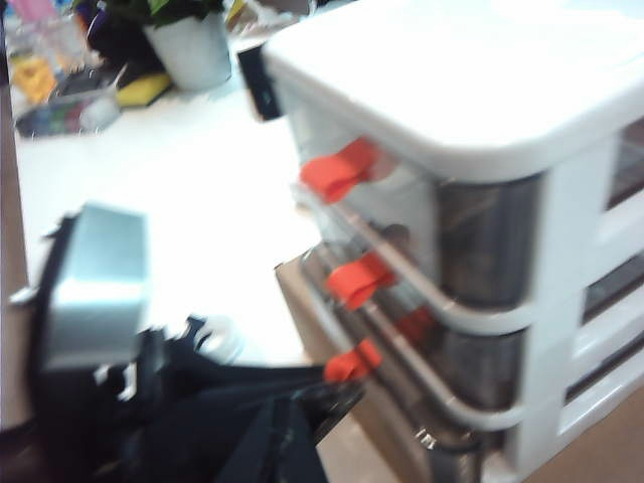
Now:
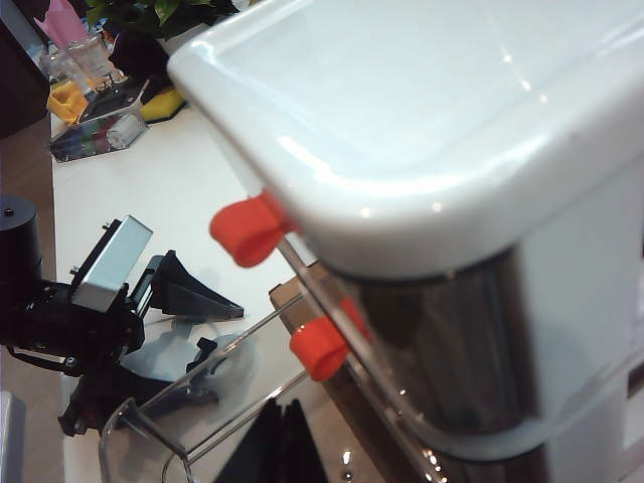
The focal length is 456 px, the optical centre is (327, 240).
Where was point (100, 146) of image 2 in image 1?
[70, 126]
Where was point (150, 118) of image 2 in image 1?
[126, 103]
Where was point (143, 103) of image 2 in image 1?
[119, 87]
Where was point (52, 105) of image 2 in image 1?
[17, 79]
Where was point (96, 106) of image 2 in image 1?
[67, 85]
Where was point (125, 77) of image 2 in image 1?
[100, 61]
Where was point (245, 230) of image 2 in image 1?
[348, 173]
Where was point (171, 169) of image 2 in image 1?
[150, 155]
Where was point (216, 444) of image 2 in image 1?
hidden
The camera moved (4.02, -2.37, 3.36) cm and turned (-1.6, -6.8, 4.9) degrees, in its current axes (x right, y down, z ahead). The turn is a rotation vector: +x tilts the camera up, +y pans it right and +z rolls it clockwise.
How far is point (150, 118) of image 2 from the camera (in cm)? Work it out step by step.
Same point in image 1: (126, 103)
Lens distortion: small
With the camera's turn undone = (126, 103) rotated by (1.6, 6.8, -4.9) degrees = (175, 110)
Parallax in x = 175 - 150 = 25 px
Pixels from centre = 175 - 327 = -152 px
Depth = (focal length · move right - pixels from centre · move ahead) / parallax = (456 · 4.02 - (-152) · 3.36) / 25 = (1833.12 - (-510.72)) / 25 = 2343.84 / 25 = 93.8 cm
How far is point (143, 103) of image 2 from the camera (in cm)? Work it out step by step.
Same point in image 1: (119, 87)
Lens distortion: small
With the camera's turn undone = (119, 87) rotated by (1.6, 6.8, -4.9) degrees = (168, 96)
Parallax in x = 168 - 143 = 25 px
Pixels from centre = 168 - 327 = -159 px
Depth = (focal length · move right - pixels from centre · move ahead) / parallax = (456 · 4.02 - (-159) · 3.36) / 25 = (1833.12 - (-534.24)) / 25 = 2367.36 / 25 = 94.7 cm
